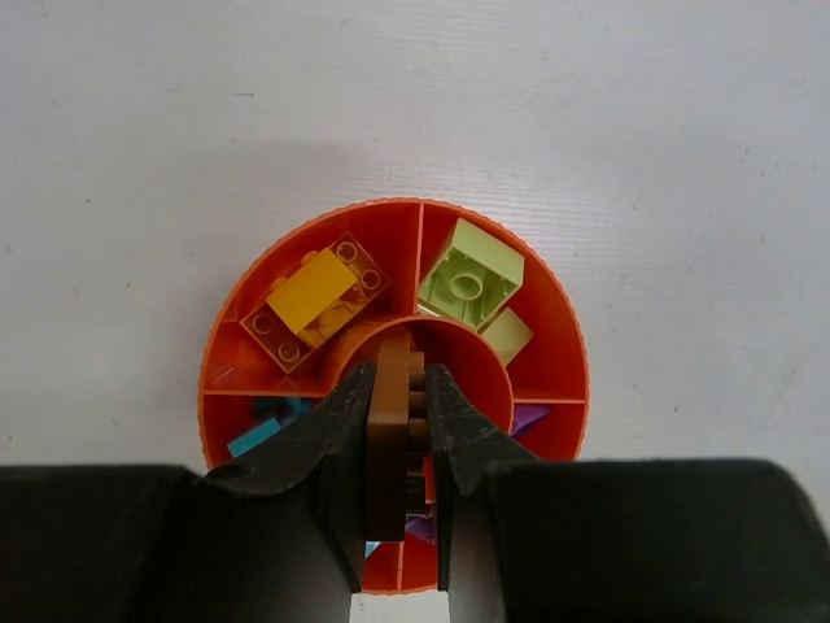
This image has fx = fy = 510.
<question>The yellow brick @ (x=324, y=278) — depth? A rough figure will do.</question>
<answer>8 inches</answer>
